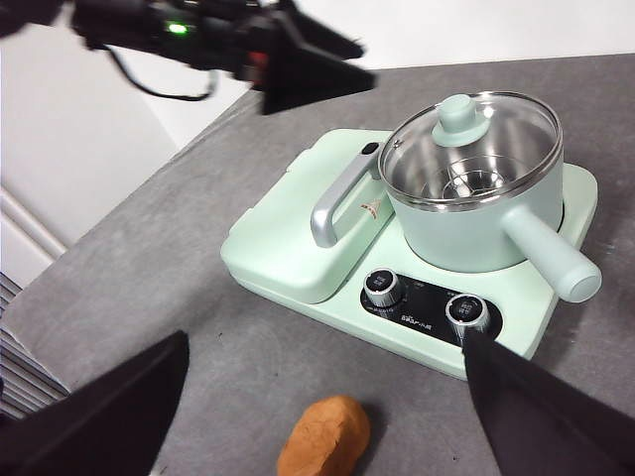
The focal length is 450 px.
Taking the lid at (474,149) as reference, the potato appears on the left side in the photo.
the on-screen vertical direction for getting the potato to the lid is up
